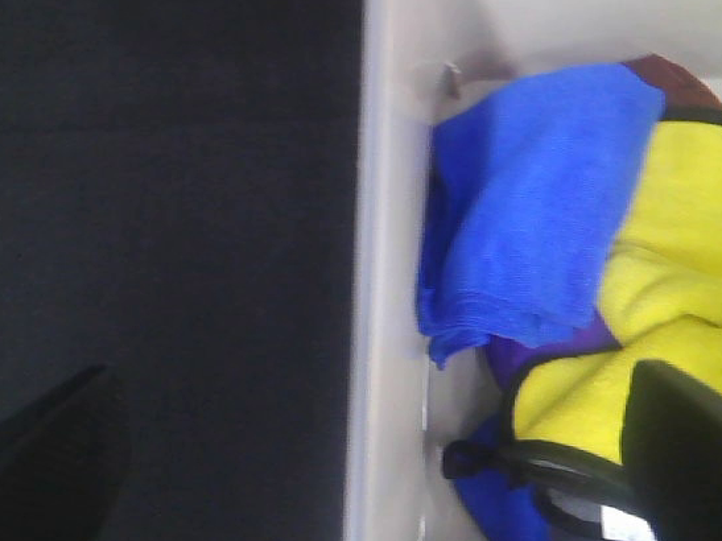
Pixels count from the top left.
From where the picture was taken, the yellow towel at (702, 288) is about 31.3 cm away.
The folded towel at (531, 210) is at a depth of 30.2 cm.
The surface at (467, 536) has a depth from the camera of 38.9 cm.
Comparing the surface at (594, 349) with the surface at (495, 405), the nearer to the camera is the surface at (594, 349).
Looking at the surface at (594, 401) and the surface at (147, 458), the one further back is the surface at (147, 458).
